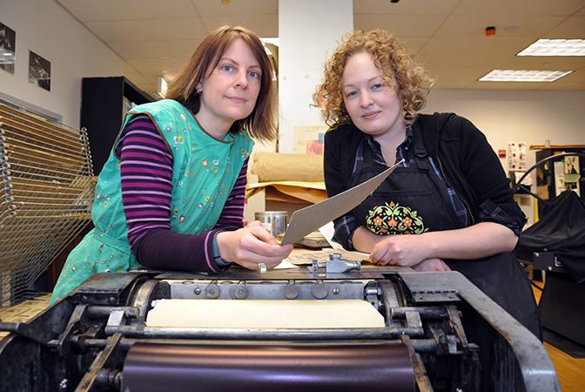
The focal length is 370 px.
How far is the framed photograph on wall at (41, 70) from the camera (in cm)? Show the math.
Edge pixels: (29, 50), (49, 91)
True size ≈ 41.6 cm
Size in the image = √((49 − 29)² + (91 − 50)²) = 46 px
Depth = focal length × true size / size in the image = 370 × 41.6 / 46 = 334.6 cm
